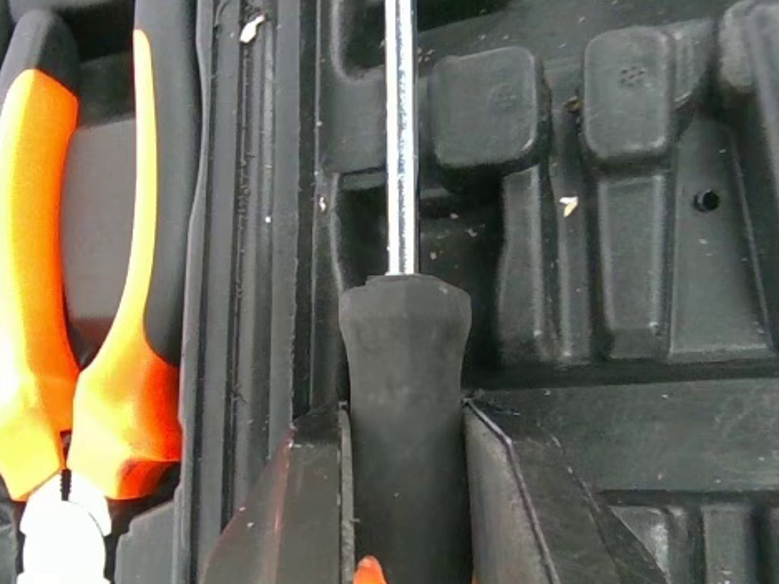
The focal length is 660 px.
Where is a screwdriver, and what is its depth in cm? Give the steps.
Location: (406, 322)
Opposite edges: (349, 371), (461, 370)
Apparent size = sqrt((461 - 349)**2 + (371 - 370)**2) = 112 px
True size ~ 1.5 cm
Depth = focal length * true size / apparent size = 660 * 1.5 / 112 = 8.8 cm
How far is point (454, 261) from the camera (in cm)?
11.2
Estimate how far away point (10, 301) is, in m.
0.121
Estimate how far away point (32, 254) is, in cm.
12.4
